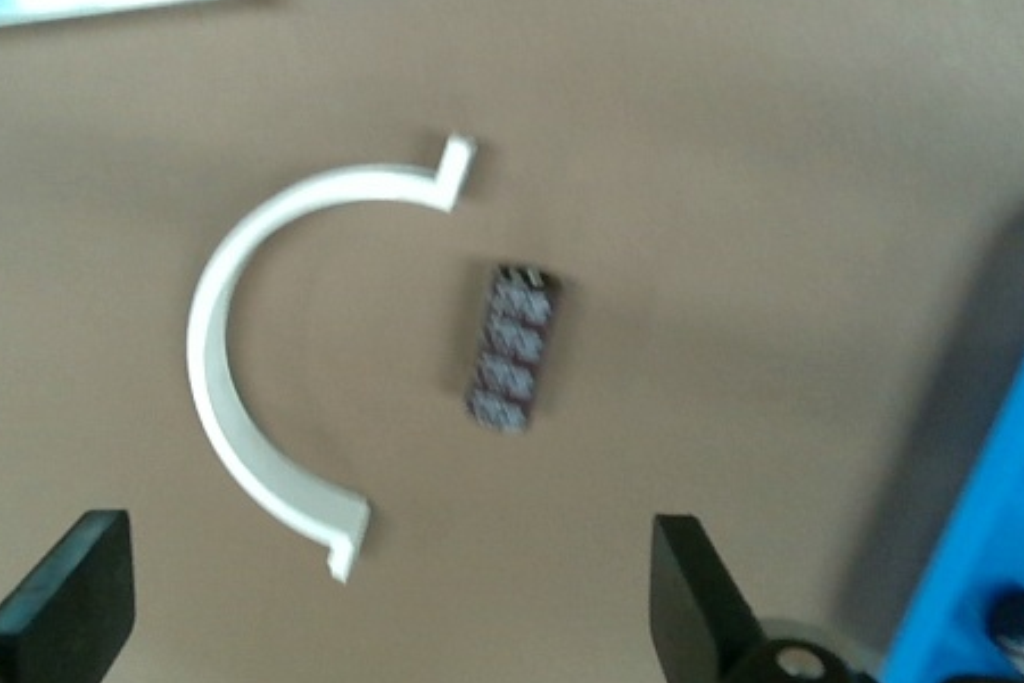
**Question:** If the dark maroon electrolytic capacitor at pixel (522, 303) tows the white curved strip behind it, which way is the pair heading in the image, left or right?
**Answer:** right

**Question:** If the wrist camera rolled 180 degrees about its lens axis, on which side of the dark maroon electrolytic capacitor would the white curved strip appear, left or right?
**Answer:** right

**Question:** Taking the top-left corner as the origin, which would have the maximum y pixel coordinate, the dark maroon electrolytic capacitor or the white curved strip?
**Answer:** the white curved strip

